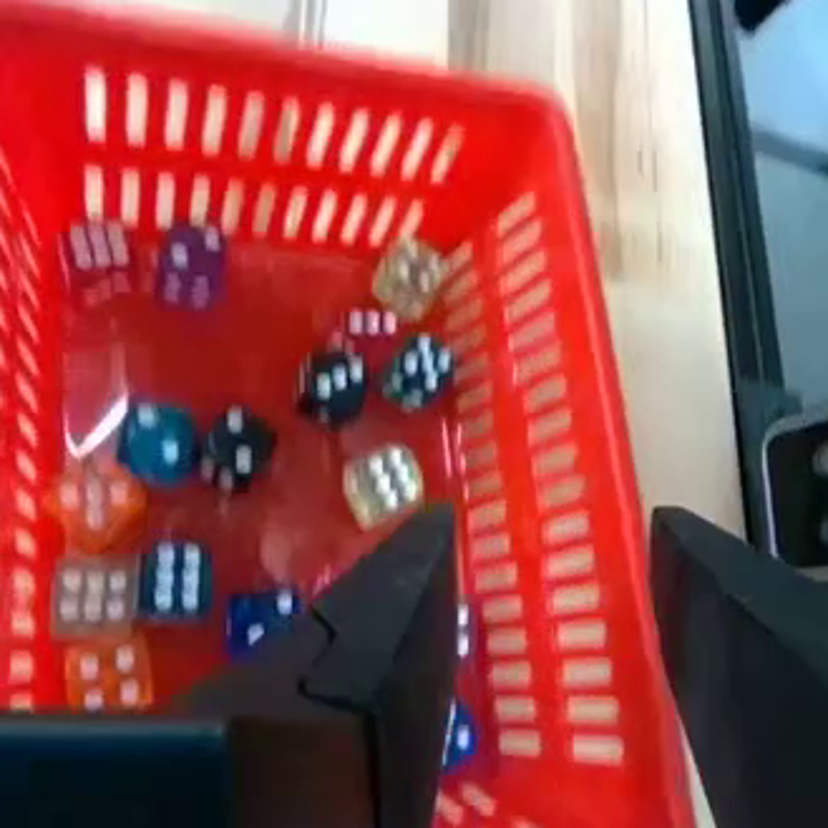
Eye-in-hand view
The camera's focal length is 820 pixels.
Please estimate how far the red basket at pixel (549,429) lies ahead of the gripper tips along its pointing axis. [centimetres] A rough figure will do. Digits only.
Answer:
6
